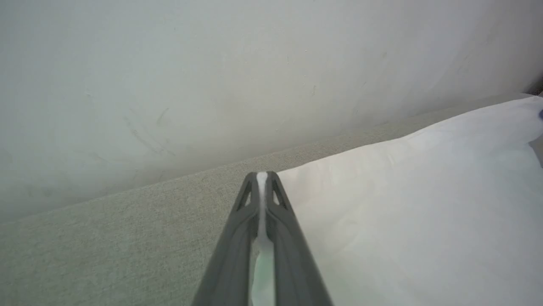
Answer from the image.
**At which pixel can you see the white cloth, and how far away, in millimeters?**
column 416, row 203, 192 millimeters

